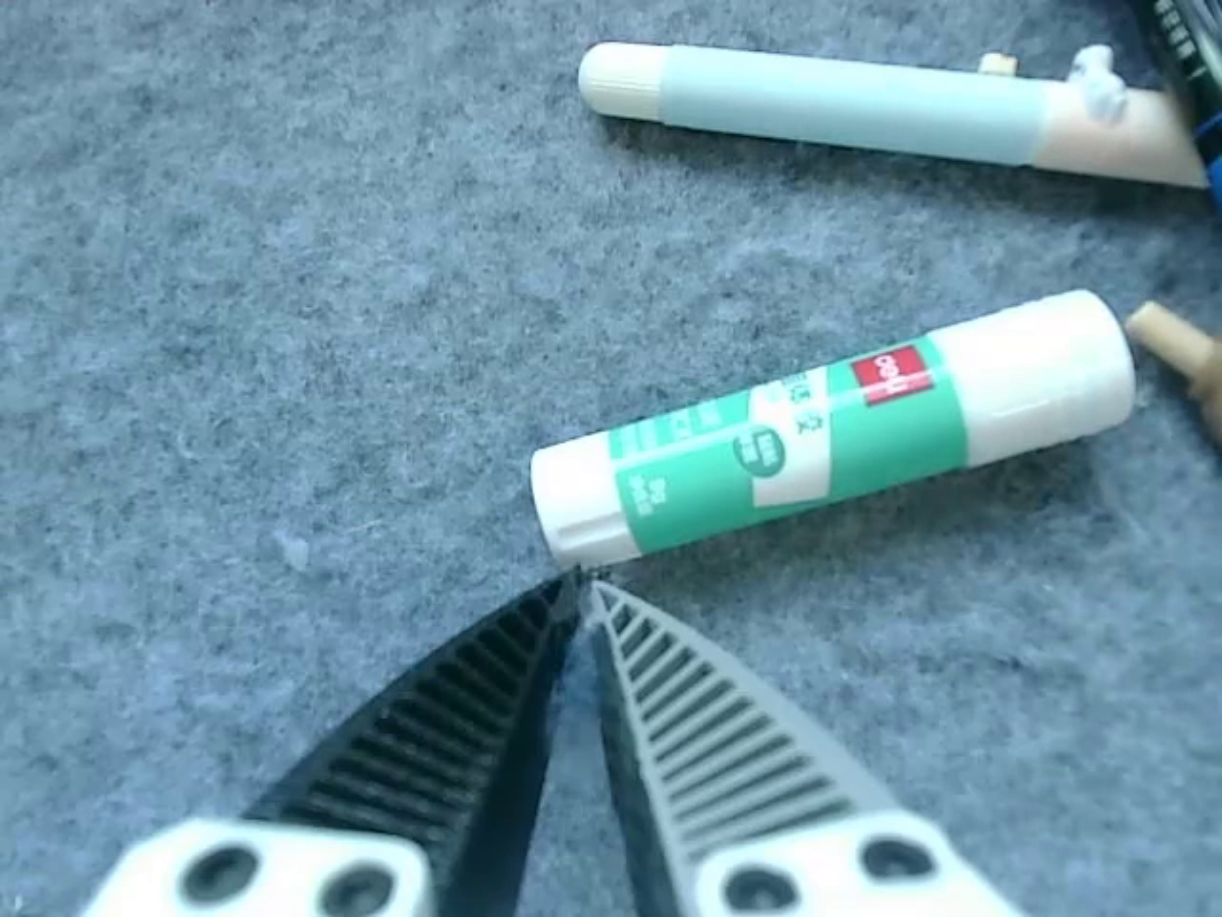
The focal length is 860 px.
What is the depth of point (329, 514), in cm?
16.6
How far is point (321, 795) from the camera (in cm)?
9.2
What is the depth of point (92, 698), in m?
0.170
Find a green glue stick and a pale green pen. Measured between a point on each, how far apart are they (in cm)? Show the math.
Green glue stick: pixel (831, 430), depth: about 13.7 cm
Pale green pen: pixel (888, 109), depth: about 14.9 cm
Gap in the image plane: about 5.7 cm
Depth gap = 14.9 - 13.7 = 1.2 cm
Straight-line distance = sqrt(gap in the image plane^2 + depth gap^2) = sqrt(5.7^2 + 1.2^2) = 5.8 cm
